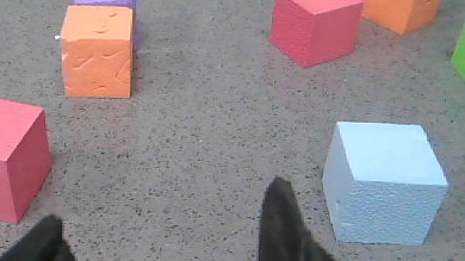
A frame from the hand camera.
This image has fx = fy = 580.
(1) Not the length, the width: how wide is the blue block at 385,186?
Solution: 0.087 m
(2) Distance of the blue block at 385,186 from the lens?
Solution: 0.374 m
